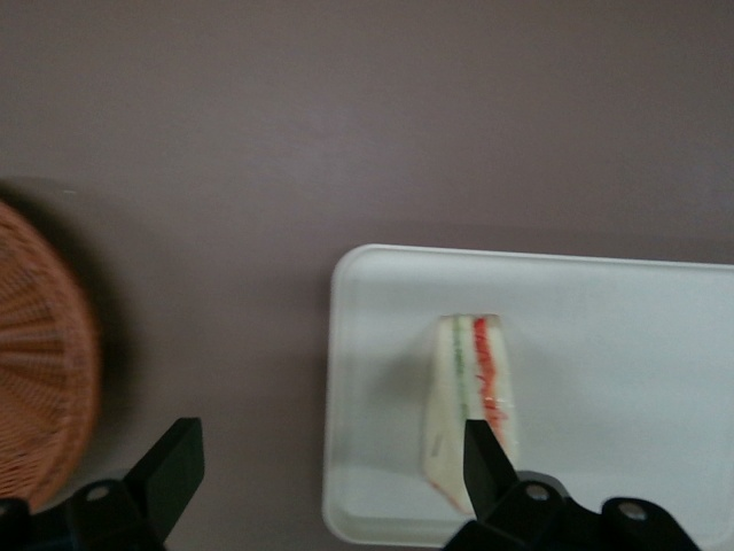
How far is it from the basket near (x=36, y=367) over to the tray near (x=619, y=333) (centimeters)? approx. 48.5 centimeters
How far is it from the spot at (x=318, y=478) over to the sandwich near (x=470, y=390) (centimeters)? approx. 16.6 centimeters
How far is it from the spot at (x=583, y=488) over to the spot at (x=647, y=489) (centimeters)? approx. 5.7 centimeters
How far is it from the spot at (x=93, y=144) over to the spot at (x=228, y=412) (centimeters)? approx. 24.6 centimeters
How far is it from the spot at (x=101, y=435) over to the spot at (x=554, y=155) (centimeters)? approx. 44.8 centimeters
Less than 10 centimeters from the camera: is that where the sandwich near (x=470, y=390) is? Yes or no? no
